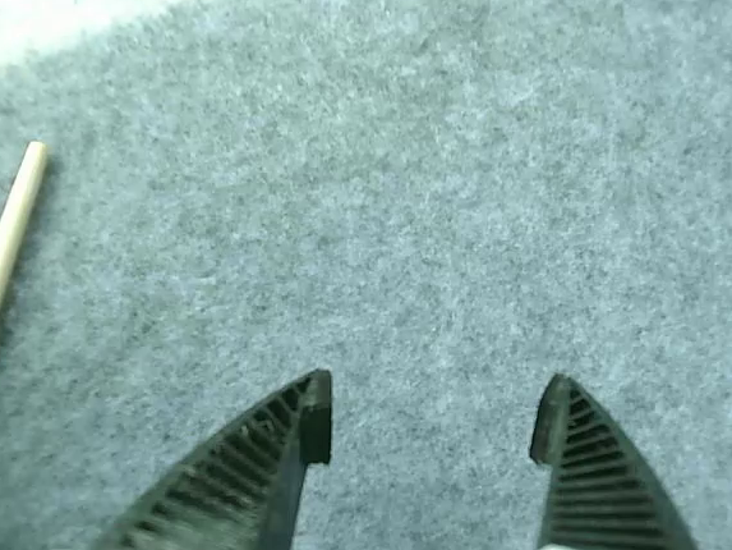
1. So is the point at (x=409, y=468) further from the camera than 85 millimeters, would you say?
Yes
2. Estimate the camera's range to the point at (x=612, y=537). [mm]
82 millimeters
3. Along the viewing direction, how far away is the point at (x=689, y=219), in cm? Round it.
17 centimeters
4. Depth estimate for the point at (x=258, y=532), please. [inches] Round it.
3 inches
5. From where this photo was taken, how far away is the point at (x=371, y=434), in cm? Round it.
14 centimeters
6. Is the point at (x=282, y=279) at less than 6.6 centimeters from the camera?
No
